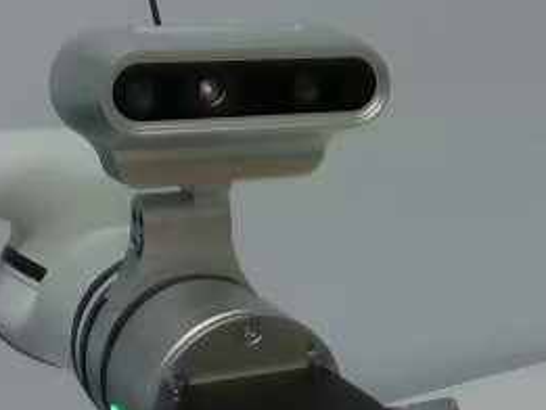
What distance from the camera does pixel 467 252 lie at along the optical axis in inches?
32.80

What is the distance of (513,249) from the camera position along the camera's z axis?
0.84 meters

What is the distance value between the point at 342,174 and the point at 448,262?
93 millimetres

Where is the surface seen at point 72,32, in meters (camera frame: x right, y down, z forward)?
(-0.124, -0.106, 0.783)

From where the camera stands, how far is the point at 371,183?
819mm

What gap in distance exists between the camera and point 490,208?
2.720 ft

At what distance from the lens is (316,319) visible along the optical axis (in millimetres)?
832

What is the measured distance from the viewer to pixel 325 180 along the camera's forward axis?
0.82 meters

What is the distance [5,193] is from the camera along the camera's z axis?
1.657 ft

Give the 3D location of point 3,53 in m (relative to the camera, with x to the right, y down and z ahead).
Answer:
(-0.164, -0.093, 0.779)

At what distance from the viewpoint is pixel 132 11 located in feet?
2.58

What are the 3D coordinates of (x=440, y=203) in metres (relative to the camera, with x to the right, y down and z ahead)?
(0.110, -0.001, 0.825)

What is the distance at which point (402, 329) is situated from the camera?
0.84 metres

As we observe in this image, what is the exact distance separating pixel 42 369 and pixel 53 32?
211 millimetres

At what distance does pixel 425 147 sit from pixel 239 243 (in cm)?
13.6

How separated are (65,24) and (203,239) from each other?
0.44 meters
